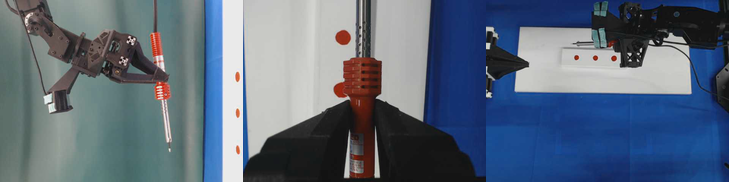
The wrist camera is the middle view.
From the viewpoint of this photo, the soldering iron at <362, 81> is 14.6 centimetres away.
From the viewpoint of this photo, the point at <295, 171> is 6.8 centimetres away.
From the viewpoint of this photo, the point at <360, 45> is 15.2 centimetres away.
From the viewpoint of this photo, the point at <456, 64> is 33.2 centimetres away.
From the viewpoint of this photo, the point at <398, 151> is 7.7 centimetres away.
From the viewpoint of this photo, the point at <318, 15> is 30.0 centimetres away.
